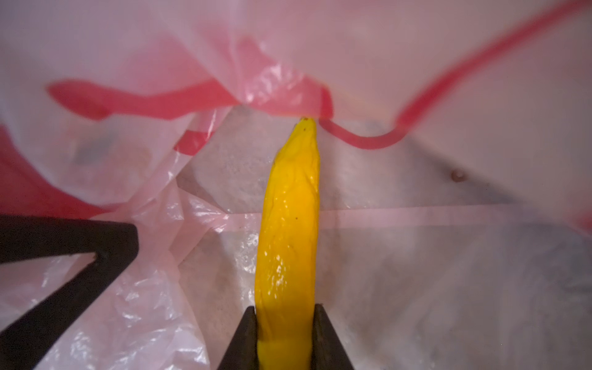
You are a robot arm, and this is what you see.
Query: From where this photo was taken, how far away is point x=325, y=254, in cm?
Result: 11.4
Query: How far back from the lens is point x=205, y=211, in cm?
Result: 11.8
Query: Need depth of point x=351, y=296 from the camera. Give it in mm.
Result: 113
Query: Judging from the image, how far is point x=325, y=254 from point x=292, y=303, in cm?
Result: 4.9
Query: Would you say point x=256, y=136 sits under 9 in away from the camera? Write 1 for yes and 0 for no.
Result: 1
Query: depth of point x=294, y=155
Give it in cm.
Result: 8.1
